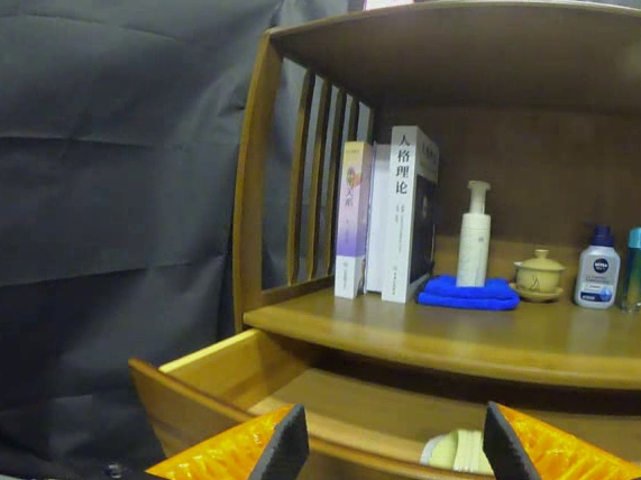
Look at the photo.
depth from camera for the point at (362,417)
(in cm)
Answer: It's 35.0 centimetres away.
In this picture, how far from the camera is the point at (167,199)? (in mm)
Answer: It's 880 millimetres away.
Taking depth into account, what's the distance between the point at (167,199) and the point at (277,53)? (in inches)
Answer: Estimated: 23.7 inches.
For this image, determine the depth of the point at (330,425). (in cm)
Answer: The depth is 33.4 centimetres.
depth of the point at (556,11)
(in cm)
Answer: 22.8 centimetres or so.
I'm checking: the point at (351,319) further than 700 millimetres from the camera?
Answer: no
